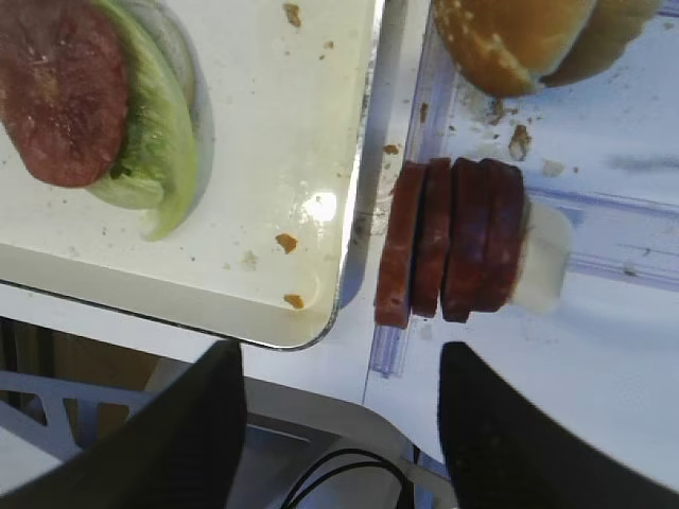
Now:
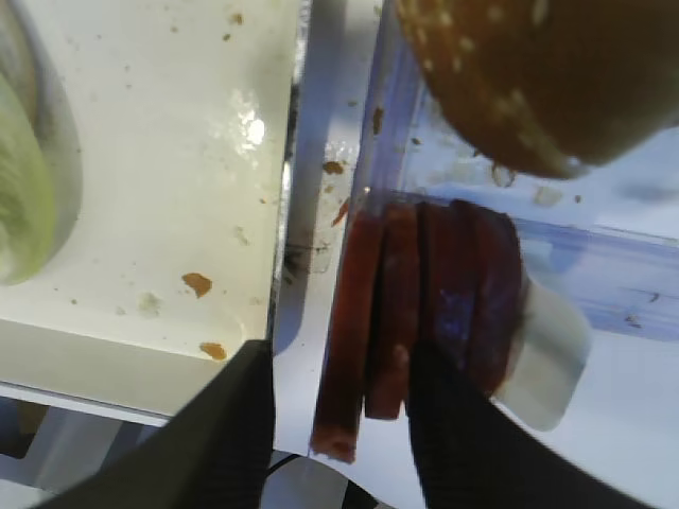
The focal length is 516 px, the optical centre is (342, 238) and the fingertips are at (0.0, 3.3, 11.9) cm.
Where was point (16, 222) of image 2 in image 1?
[167, 185]
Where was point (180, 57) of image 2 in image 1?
[289, 72]
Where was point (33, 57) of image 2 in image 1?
[193, 73]
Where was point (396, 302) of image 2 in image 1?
[435, 208]
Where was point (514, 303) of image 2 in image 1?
[518, 217]
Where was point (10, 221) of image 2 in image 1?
[164, 183]
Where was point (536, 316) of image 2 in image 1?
[536, 227]
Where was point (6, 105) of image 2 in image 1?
[176, 99]
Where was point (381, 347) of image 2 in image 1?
[424, 234]
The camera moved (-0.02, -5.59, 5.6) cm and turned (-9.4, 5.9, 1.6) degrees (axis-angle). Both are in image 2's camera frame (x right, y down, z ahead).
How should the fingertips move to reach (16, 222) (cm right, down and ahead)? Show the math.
In image 1: (167, 185)
Lens distortion: small
Without the rotation = (167, 185) rotated by (9.4, -5.9, -1.6) degrees = (96, 99)
Parallax in y = 99 − 222 = -123 px
Pixels from centre = 99 − 238 = -139 px
Depth = (focal length × move down − pixels from centre × move ahead) / parallax = (516 × (-5.59) − (-139) × 5.6) / (-123) = (-2884.44 − (-778.4)) / (-123) = -2106.04 / (-123) = 17.1 cm
Right of the camera = (x − centre x) × depth / focal length = (16 − 342) × 17.1 / 516 = -10.8 cm
Down from the camera = (y − centre y) × depth / focal length = (222 − 238) × 17.1 / 516 = -0.5 cm
From the fingertips = (right, down, depth) − fingertips = (-10.8, -0.5, 17.1) − (0.0, 3.3, 11.9) = (-10.8, -3.8, 5.2) cm
Between the fingers? no
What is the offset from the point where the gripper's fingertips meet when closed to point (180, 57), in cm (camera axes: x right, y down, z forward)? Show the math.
In image 1: (289, 72)
Lens distortion: small
Without the rotation = (289, 72) rotated by (9.4, -5.9, -1.6) degrees = (222, -29)
Parallax in y = -29 − 57 = -86 px
Pixels from centre = -29 − 238 = -267 px
Depth = (focal length × move down − pixels from centre × move ahead) / parallax = (516 × (-5.59) − (-267) × 5.6) / (-86) = (-2884.44 − (-1495.2)) / (-86) = -1389.24 / (-86) = 16.2 cm
Right of the camera = (x − centre x) × depth / focal length = (180 − 342) × 16.2 / 516 = -5.1 cm
Down from the camera = (y − centre y) × depth / focal length = (57 − 238) × 16.2 / 516 = -5.7 cm
From the fingertips = (right, down, depth) − fingertips = (-5.1, -5.7, 16.2) − (0.0, 3.3, 11.9) = (-5.1, -9.0, 4.3) cm
Between the fingers? no
